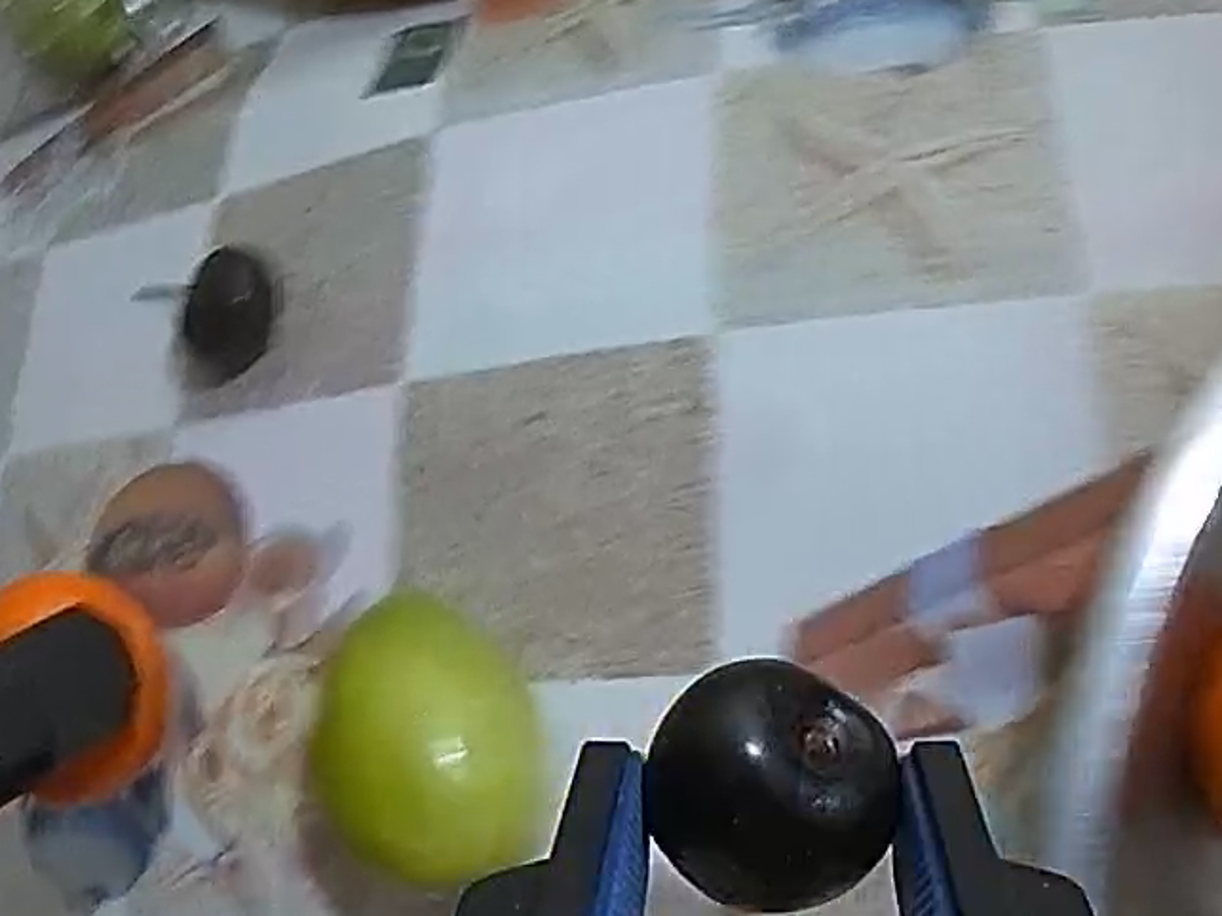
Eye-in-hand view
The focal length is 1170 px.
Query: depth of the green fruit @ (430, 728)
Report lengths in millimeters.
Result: It's roughly 165 millimeters from the lens.
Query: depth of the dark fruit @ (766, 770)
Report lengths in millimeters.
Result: It's roughly 110 millimeters from the lens.
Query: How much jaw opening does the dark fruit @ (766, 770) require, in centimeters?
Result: Around 2.6 centimeters, I'd say.
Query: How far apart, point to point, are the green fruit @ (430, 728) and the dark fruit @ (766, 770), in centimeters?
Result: approx 7.4 centimeters
